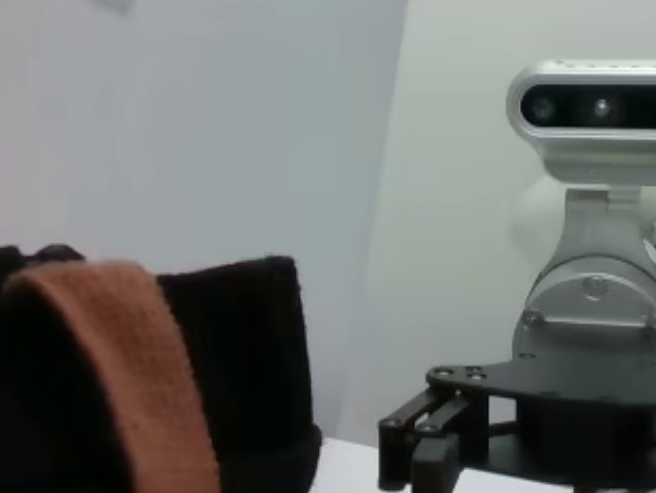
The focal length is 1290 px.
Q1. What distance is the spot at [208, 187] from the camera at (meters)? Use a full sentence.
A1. The estimated depth of the spot at [208, 187] from the camera is 0.83 meters.

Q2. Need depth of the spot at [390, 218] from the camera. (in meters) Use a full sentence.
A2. The z-distance from the camera to the spot at [390, 218] is 1.89 meters.

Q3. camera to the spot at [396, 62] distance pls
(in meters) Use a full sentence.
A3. Looking through the camera, the spot at [396, 62] is about 0.82 meters away.

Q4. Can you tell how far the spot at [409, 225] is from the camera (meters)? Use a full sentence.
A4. The distance from the camera to the spot at [409, 225] is 1.90 meters.

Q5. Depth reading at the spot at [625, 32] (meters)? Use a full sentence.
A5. The spot at [625, 32] has a depth from the camera of 1.82 meters.

